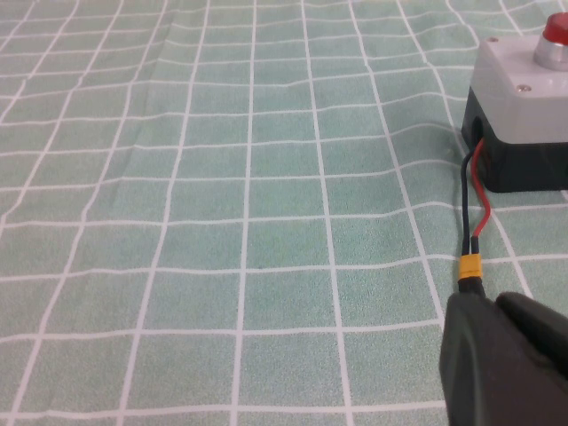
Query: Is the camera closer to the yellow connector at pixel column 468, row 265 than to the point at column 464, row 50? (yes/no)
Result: yes
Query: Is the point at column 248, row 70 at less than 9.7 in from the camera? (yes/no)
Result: no
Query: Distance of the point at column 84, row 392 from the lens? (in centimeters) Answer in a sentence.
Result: The distance from the camera to the point at column 84, row 392 is 26.2 cm.
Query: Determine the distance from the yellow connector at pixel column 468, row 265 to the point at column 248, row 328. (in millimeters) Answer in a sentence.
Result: The estimated distance from the point at column 248, row 328 to the yellow connector at pixel column 468, row 265 is 118 mm.
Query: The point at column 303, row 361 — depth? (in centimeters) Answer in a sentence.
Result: The camera sees the point at column 303, row 361 at a depth of 25.8 cm.
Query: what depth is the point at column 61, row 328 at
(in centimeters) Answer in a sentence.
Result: Measured from the camera, the point at column 61, row 328 is 29.5 cm away.
